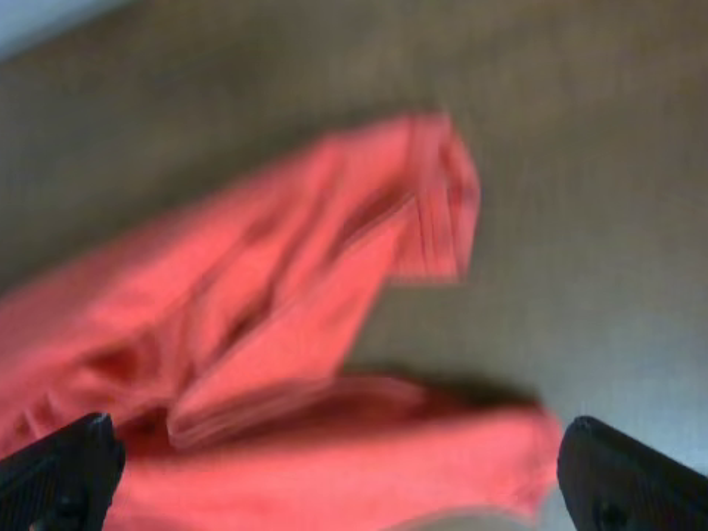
[request] need distance the spot at (241, 344) to the spot at (384, 406)
I need it in cm.
[reply] 8.2
[request] Say the depth of the spot at (319, 360). I need it in cm.
[reply] 25.7
[request] The spot at (214, 101) is how far from the camera (cm)?
[reply] 26.6
[request] dist the spot at (319, 360) to the spot at (539, 317) (cm)?
[reply] 11.4
[request] please estimate depth for the spot at (288, 65)
I need it in cm.
[reply] 25.7
[request] How far into the scene is the spot at (480, 491), counting from the camera (cm)?
[reply] 23.9
